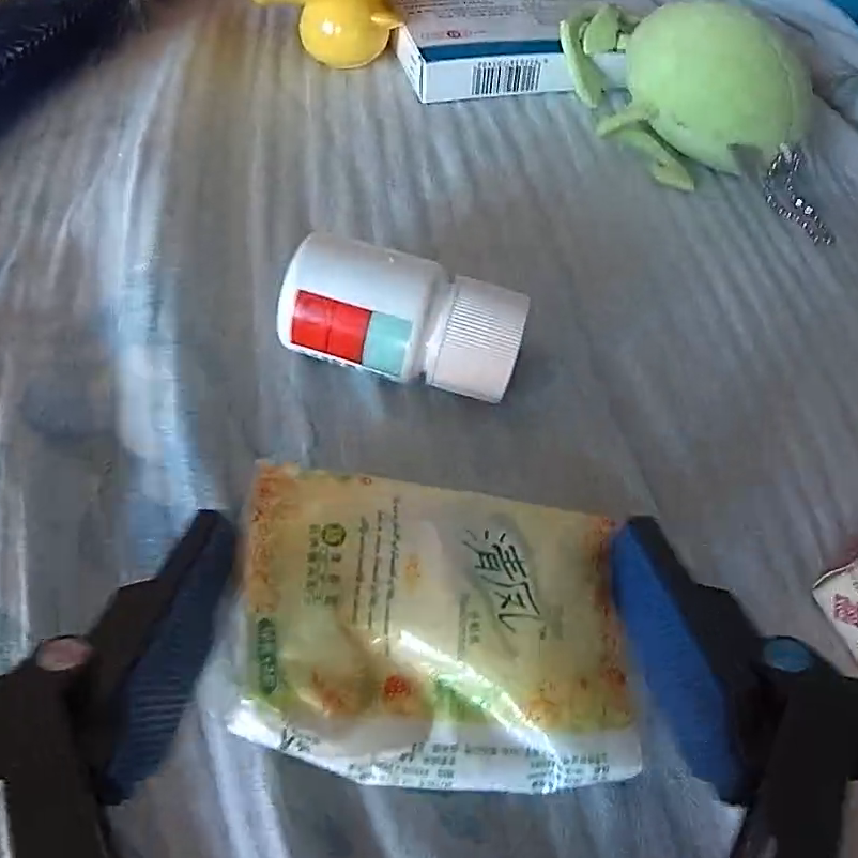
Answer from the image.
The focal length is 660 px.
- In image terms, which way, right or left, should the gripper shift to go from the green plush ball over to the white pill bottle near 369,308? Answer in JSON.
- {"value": "left"}
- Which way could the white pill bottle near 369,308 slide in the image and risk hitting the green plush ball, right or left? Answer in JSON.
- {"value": "right"}
